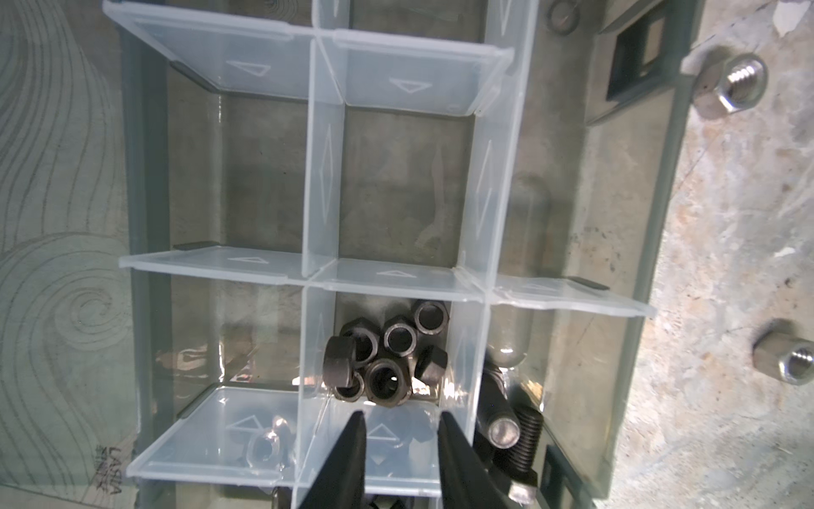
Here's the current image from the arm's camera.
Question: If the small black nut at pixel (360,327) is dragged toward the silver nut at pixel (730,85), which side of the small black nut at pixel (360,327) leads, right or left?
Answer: right

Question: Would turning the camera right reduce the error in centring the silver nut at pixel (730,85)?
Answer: yes

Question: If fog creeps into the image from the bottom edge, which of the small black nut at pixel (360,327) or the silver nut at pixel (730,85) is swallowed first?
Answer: the small black nut

